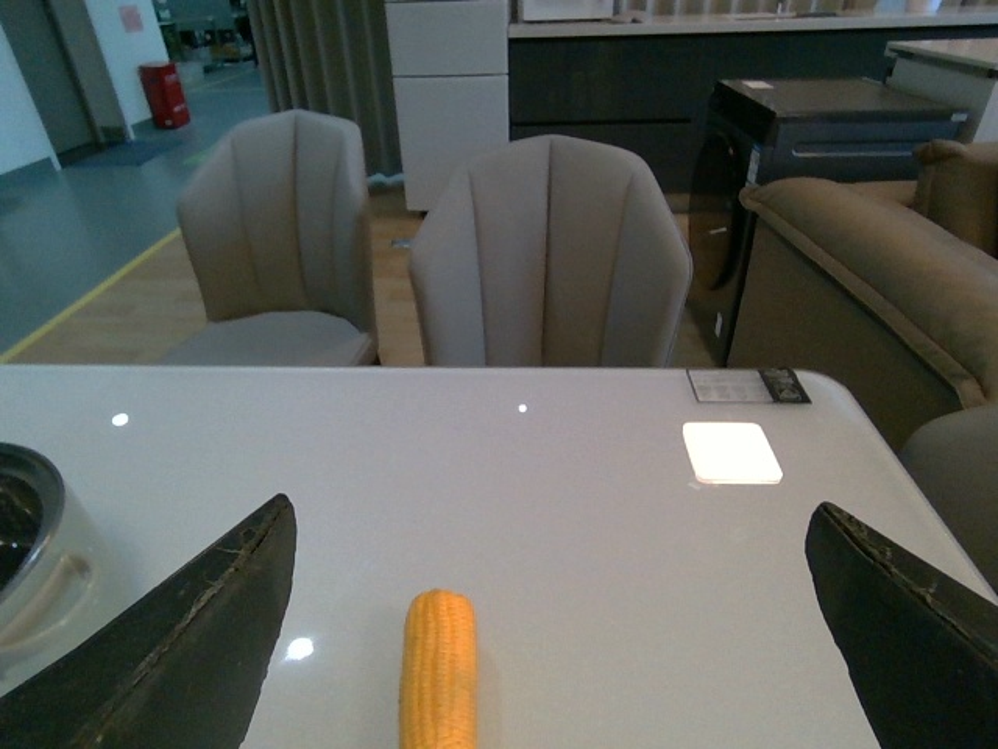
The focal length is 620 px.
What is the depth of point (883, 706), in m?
0.08
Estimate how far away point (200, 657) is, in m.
0.07
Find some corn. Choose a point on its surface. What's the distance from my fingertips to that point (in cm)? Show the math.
Where the fingertips would meet: pixel (548, 521), depth ≈ 10.0 cm
Corn: pixel (438, 687), depth ≈ 38.4 cm
Ahead = object depth − fingertip depth = 38.4 − 10.0 = 28.4 cm
Right of the fingertips ≈ -4.5 cm
Down from the fingertips ≈ 16.7 cm
Distance = √(ahead² + right² + down²) = √(28.4² + (-4.5)² + 16.7²) = 33.3 cm
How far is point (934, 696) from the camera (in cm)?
7.5
